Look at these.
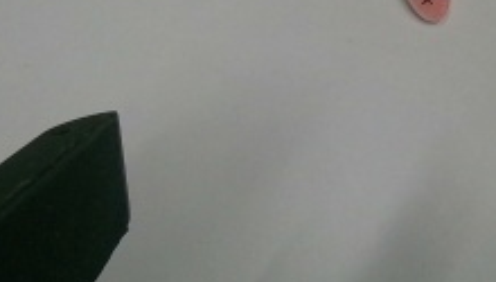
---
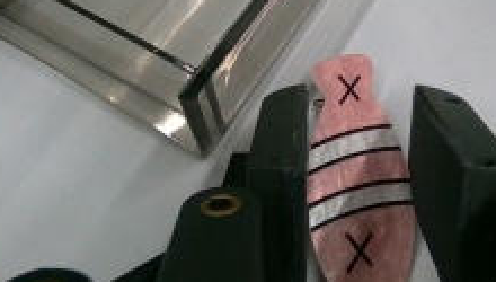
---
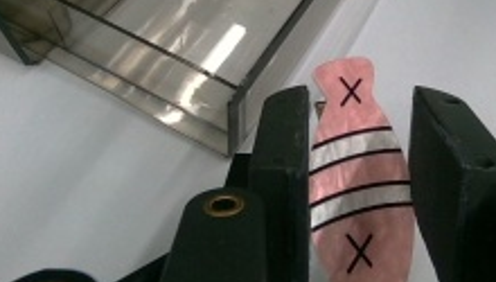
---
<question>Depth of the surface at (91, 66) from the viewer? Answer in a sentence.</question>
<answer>It's 6 inches away.</answer>
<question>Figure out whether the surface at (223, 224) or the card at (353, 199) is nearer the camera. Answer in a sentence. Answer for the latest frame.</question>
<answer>The surface at (223, 224) is in front.</answer>
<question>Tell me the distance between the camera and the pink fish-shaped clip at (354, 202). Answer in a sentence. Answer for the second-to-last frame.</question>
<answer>It's 4 inches away.</answer>
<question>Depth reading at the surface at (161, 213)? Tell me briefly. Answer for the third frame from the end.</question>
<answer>6 inches.</answer>
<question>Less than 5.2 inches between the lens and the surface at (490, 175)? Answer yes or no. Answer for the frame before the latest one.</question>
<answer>Yes.</answer>
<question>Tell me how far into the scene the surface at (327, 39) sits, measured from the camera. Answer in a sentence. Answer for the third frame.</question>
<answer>It's roughly 7 inches from the lens.</answer>
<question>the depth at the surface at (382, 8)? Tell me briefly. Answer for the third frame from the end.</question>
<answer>About 8 inches from the camera.</answer>
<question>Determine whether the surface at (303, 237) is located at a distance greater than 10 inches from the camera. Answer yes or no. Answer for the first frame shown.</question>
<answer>No.</answer>
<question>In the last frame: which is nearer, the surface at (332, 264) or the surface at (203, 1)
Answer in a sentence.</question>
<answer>It looks like the surface at (332, 264) is nearer.</answer>
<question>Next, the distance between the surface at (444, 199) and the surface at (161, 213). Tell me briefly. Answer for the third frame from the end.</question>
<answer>approx 4 inches</answer>
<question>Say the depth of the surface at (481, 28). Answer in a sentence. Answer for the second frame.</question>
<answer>The depth is 5 inches.</answer>
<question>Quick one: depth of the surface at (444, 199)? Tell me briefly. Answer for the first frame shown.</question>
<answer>Roughly 6 inches.</answer>
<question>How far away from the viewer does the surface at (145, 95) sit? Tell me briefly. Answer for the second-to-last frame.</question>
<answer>Depth: 5 inches.</answer>
